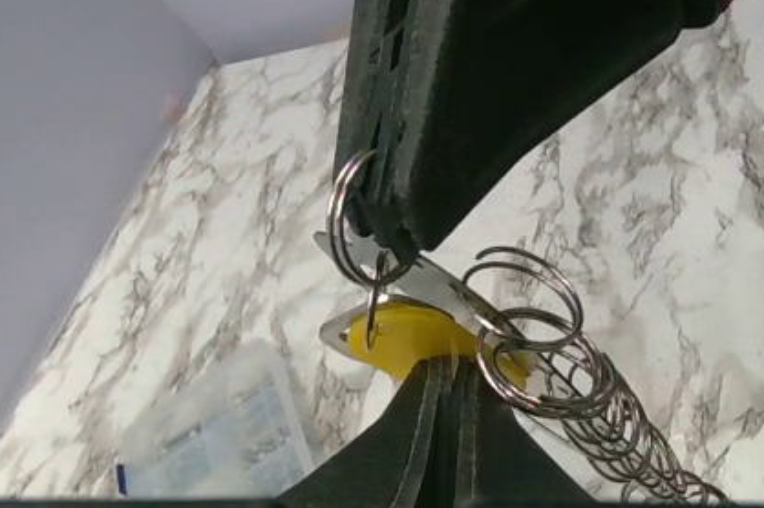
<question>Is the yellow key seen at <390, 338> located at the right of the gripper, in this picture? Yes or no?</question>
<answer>no</answer>
